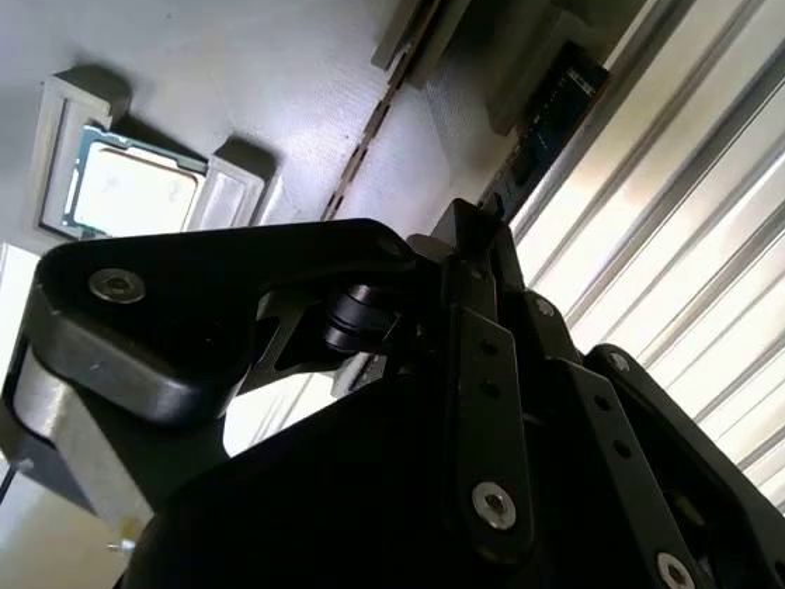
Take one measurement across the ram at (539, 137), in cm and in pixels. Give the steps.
Physical span ≈ 4.3 cm
Opposite edges: (497, 208), (587, 61)
Span in pixels = sqrt((587 - 497)^2 + (208 - 61)^2) = 172 px
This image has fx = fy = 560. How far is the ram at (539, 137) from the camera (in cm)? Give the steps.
Distance = focal length * physical span / span in pixels = 560 * 4.3 / 172 = 14.0 cm
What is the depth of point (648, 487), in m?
0.075
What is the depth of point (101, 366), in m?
0.066
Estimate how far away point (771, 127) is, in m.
0.177
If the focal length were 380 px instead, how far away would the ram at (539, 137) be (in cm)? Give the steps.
Distance = focal length * physical span / span in pixels = 380 * 4.3 / 172 = 9.5 cm
